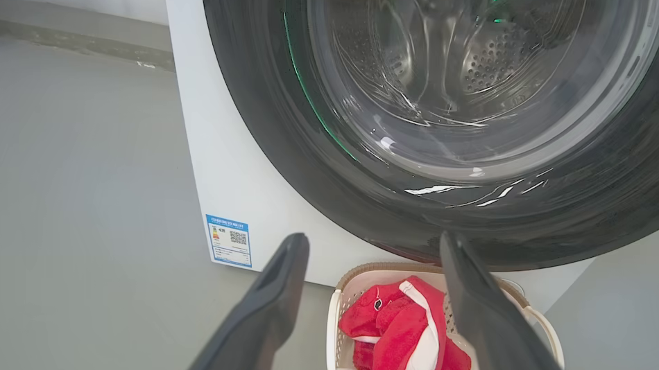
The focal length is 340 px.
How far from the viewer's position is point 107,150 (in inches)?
36.81

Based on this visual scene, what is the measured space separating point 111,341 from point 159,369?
0.096 m

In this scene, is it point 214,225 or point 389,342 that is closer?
point 389,342

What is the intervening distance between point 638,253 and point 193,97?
112.0 cm

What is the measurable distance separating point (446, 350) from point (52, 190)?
0.876 m

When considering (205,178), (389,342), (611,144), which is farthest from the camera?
(205,178)

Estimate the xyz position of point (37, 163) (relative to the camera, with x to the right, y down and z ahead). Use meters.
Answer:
(-0.683, -0.050, 0.873)

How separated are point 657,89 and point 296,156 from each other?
378 millimetres

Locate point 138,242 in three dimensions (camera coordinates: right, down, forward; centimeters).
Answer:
(-36.8, 11.5, 69.9)

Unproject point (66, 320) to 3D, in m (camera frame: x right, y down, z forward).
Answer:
(-0.412, 0.214, 0.560)

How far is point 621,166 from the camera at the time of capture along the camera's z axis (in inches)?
12.17

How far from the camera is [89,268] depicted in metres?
0.643

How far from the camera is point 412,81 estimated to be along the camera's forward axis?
419mm

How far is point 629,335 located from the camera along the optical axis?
59.6 centimetres

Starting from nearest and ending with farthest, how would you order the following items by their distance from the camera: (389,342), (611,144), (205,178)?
(611,144) → (389,342) → (205,178)

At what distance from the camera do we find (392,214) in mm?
430

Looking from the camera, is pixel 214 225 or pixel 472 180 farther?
pixel 214 225

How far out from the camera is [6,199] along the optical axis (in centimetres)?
76.8

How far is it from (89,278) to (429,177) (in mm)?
606

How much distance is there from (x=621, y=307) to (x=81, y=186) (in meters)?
1.247

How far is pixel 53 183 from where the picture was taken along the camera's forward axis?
2.689ft

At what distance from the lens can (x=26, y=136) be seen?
0.957m

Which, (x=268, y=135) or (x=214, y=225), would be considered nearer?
(x=268, y=135)
